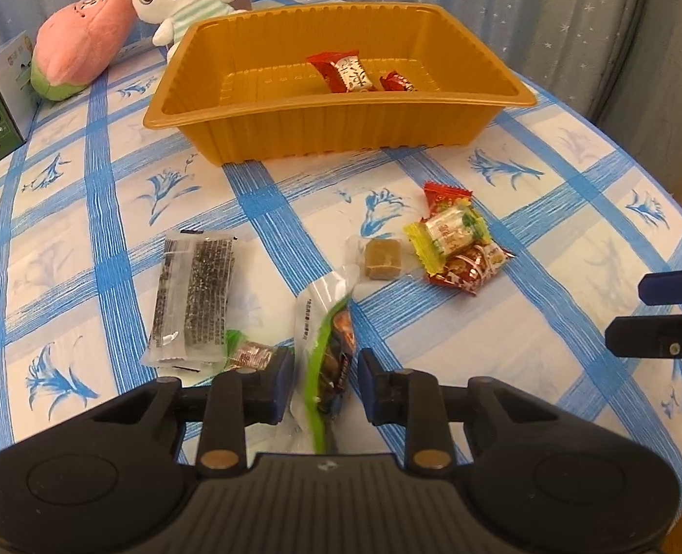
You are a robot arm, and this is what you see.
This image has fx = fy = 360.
Tell me the distance between the camera and the surface at 115,1. Use meters.
Answer: Roughly 0.305 m.
I want to know how far the surface at 70,398 is from the camera. Use meters.
Answer: Roughly 0.161 m.
What's the camera's distance to the surface at 335,229? Use meters.
Answer: Roughly 0.227 m.
Need to know if the surface at 338,257 is further from the camera than the surface at 305,85. Write 1 for yes and 0 for no.
Answer: 0
What's the distance between the surface at 338,257 and the surface at 606,389? Use meters.
Answer: Roughly 0.184 m.
Tell me how far into the scene the surface at 606,389 sits, measured from the camera. Use meters.
Answer: Roughly 0.164 m.
